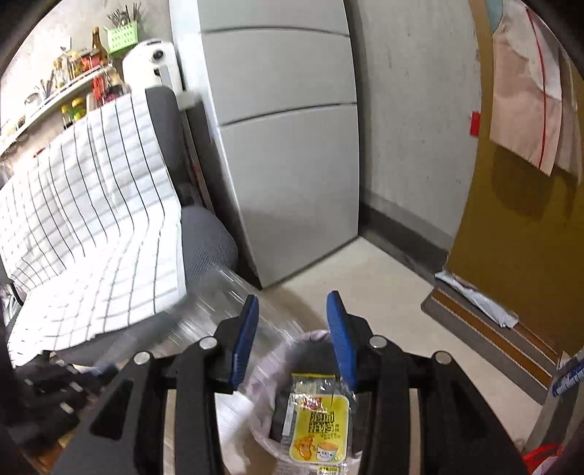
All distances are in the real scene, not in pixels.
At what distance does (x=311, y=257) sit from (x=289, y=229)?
0.192 m

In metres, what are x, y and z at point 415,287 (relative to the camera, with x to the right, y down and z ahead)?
(0.480, 0.157, 0.765)

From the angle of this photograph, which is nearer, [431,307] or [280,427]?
[280,427]

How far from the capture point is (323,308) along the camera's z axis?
76.9 cm

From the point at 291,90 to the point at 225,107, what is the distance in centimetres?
19.6

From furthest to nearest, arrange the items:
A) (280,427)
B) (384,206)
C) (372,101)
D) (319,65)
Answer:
(384,206), (372,101), (319,65), (280,427)

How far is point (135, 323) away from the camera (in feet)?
0.755

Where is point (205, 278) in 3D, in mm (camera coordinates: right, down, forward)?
(-113, 42, 280)

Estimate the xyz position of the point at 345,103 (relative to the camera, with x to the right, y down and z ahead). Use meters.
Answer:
(0.181, -0.481, 0.635)

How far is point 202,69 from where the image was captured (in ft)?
1.324

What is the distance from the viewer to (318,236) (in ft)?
2.858

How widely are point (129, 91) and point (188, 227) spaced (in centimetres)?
67.1

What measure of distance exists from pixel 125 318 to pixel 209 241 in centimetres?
17.9

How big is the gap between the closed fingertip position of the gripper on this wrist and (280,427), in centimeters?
29.8

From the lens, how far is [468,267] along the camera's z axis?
59.0cm

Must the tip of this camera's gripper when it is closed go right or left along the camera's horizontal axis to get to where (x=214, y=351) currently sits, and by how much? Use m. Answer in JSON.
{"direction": "left", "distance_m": 0.028}

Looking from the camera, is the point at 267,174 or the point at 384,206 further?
the point at 384,206

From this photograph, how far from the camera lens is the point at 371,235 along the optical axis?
40.19 inches

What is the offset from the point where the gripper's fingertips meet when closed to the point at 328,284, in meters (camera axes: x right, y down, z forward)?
(0.142, 0.107, 0.722)

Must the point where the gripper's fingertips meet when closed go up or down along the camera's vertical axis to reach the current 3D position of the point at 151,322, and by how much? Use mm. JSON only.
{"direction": "down", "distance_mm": 60}

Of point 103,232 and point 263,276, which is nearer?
point 103,232

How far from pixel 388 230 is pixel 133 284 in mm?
955

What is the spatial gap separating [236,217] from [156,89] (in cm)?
45.3

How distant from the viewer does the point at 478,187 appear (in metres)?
0.451

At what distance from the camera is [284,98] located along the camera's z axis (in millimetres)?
523

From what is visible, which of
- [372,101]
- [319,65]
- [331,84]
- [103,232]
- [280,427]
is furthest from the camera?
[372,101]

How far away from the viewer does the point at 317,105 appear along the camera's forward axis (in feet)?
1.917
